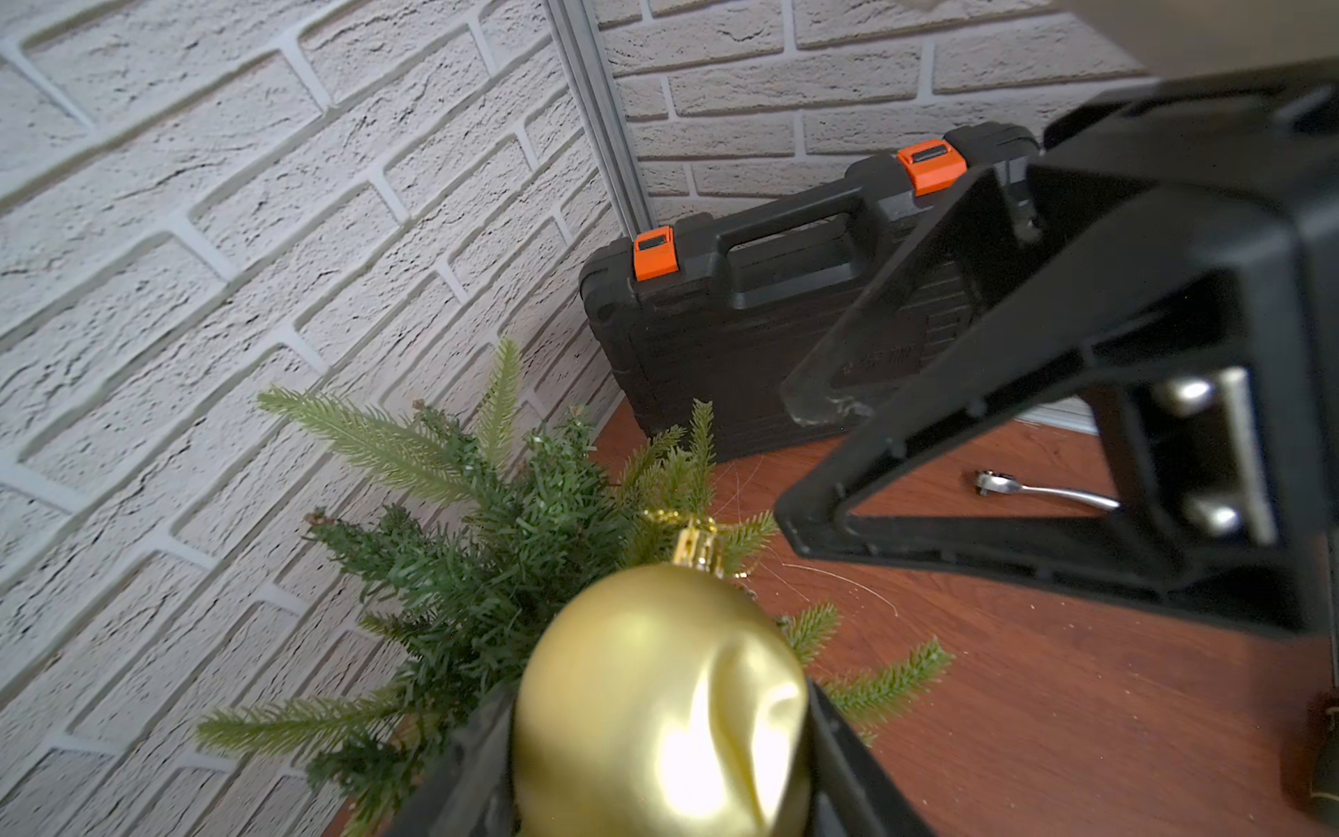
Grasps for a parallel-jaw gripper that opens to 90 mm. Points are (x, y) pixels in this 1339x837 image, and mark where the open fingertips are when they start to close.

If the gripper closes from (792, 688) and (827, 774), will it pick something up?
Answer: No

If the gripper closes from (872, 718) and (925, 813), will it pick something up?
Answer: No

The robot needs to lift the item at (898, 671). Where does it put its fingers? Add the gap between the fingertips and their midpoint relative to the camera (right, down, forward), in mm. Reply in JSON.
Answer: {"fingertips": [[872, 651], [915, 739]], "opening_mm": 40, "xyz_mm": [123, 129, 248]}

